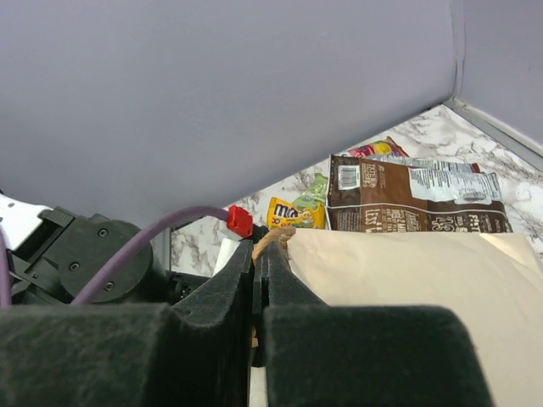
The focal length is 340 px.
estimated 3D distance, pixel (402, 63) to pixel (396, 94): 6.9 cm
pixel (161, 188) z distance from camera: 77.2 cm
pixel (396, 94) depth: 73.7 cm
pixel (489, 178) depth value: 49.6 cm
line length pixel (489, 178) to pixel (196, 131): 53.5 cm
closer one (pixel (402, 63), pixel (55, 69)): pixel (55, 69)
